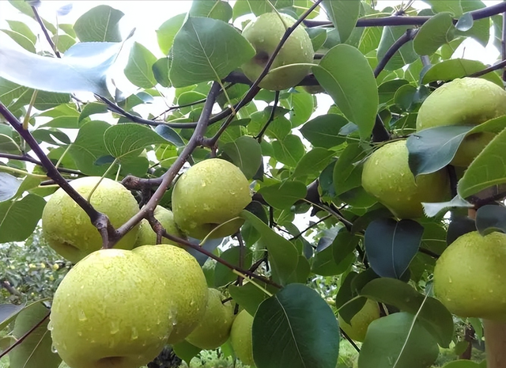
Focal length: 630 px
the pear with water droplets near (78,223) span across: 8.8 cm
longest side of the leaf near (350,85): 8.6 cm
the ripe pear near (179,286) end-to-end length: 7.3 cm
